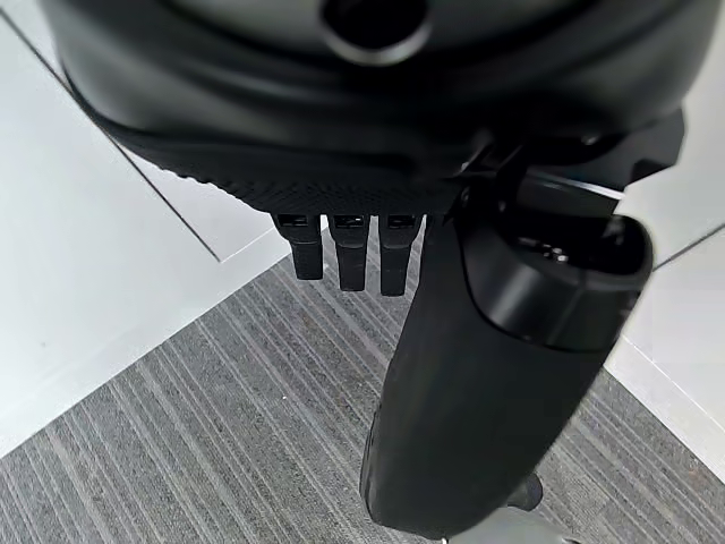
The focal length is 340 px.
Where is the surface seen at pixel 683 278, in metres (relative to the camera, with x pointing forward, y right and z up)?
(0.351, 0.313, 0.006)

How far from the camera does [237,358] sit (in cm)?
55.3

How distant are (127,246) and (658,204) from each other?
0.555 metres

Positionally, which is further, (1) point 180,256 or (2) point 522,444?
(1) point 180,256

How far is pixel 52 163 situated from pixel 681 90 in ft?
1.306

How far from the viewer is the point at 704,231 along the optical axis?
310 millimetres

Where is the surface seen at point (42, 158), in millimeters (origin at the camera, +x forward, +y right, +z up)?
(276, -272, 102)

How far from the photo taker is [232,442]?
508mm

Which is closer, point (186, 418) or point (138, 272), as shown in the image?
point (138, 272)

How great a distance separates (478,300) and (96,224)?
0.427 meters

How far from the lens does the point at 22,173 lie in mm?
274

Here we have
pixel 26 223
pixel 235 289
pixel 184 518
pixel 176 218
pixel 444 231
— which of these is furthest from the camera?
pixel 235 289

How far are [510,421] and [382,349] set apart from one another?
0.504 m

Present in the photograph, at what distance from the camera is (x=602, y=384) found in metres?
0.529

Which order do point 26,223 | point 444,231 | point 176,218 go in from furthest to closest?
point 176,218
point 26,223
point 444,231

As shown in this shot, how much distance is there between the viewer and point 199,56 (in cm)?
4.4

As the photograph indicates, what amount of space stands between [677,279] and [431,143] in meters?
0.430

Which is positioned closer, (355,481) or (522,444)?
(522,444)

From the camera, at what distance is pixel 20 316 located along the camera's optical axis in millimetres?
365

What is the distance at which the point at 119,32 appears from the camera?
0.041m

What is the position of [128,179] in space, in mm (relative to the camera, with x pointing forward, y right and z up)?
(337, -244, 102)

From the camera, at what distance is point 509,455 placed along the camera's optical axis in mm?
66

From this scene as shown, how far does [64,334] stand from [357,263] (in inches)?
18.04
